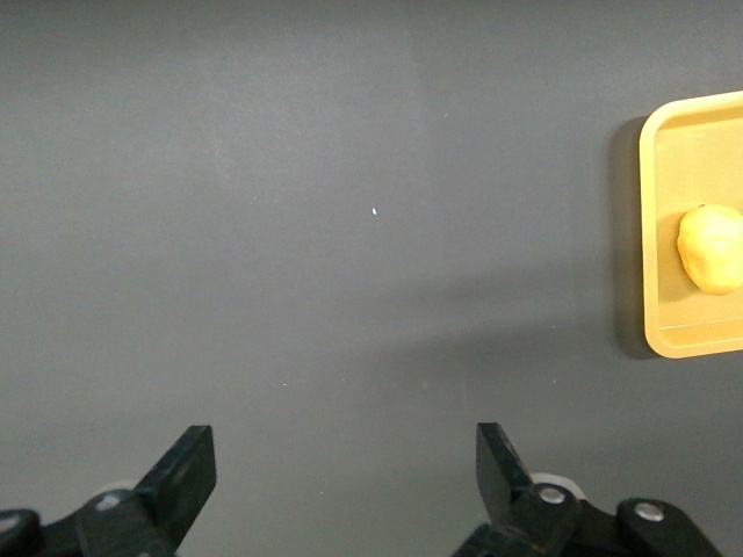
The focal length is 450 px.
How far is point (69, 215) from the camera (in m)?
0.482
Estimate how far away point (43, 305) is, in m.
0.501
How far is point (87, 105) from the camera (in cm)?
46.1
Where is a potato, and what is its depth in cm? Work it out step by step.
Location: (712, 247)
Edges: (709, 204), (709, 293)
Apparent size = 293 - 204 = 89 px
Real size: about 8.8 cm
Distance from the camera = focal length * real size / apparent size = 450 * 8.8 / 89 = 44.5 cm
